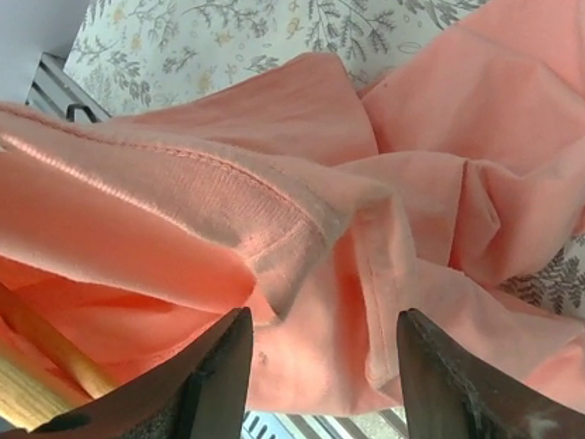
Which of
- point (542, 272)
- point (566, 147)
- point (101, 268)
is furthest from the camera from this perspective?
point (542, 272)

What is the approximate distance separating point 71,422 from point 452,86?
1.134 feet

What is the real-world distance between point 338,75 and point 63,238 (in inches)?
12.54

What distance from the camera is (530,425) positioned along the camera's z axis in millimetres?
69

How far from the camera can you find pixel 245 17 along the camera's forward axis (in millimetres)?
531

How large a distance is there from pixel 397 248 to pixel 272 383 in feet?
0.216

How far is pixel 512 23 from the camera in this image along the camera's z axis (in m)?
0.359

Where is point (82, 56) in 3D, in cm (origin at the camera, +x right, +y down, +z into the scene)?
(-26.2, -20.3, 71.3)

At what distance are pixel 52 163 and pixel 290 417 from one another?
365 mm

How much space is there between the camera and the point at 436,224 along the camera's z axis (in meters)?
0.271

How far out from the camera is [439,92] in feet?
1.235

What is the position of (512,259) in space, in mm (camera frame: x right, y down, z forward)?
(118, 21, 287)

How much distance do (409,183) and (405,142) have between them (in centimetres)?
11.9

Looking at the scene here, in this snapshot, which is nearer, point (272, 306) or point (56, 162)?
point (56, 162)

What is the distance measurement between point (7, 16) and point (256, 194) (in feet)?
2.377

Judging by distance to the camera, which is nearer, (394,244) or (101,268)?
(101,268)

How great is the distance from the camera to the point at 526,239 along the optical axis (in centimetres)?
28.2

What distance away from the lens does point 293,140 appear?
373 mm

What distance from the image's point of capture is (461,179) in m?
0.272

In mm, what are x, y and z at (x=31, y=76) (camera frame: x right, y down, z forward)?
(-359, -196, 788)

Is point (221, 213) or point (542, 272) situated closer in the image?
point (221, 213)

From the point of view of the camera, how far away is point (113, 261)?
0.150m

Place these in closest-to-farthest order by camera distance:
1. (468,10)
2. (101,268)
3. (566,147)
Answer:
(101,268), (566,147), (468,10)
